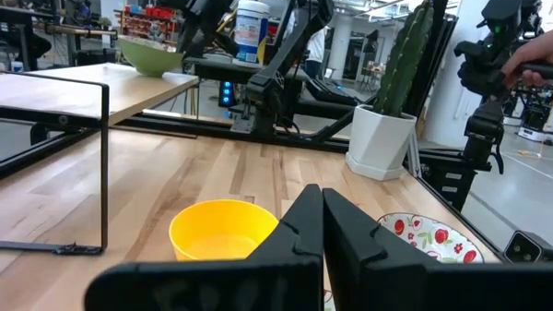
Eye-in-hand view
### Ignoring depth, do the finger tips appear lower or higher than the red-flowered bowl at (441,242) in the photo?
higher

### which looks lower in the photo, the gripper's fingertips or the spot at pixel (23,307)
the spot at pixel (23,307)

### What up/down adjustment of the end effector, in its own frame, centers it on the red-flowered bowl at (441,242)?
down 19.1 centimeters

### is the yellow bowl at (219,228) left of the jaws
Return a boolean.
true

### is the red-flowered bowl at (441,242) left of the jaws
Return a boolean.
false

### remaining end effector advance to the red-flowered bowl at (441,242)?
22.4 centimeters

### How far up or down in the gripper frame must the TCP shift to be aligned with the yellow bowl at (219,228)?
down 18.6 centimeters

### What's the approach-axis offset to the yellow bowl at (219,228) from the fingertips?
24.6 centimeters

